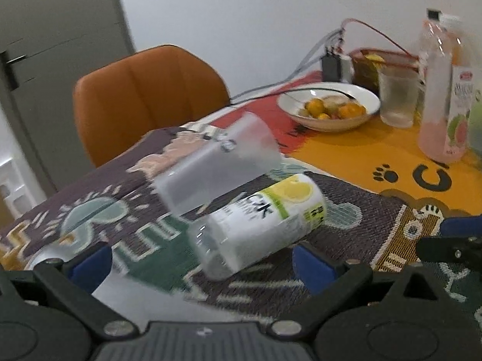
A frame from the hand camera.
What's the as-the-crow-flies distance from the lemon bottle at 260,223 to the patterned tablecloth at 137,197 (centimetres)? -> 21.7 centimetres
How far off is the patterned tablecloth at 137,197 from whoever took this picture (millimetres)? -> 403 millimetres
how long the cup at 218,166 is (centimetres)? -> 15.1 centimetres
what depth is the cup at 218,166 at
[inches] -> 13.4 inches
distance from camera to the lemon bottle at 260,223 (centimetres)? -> 24.2 centimetres
